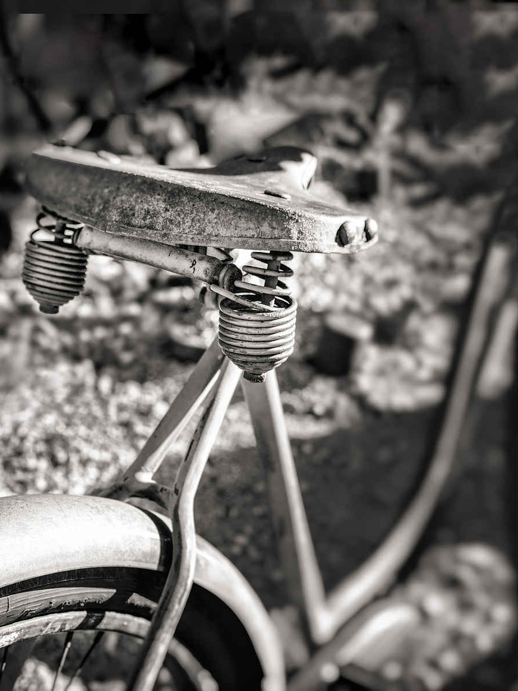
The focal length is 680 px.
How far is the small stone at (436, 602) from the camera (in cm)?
236.1
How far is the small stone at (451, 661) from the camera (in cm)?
224.2
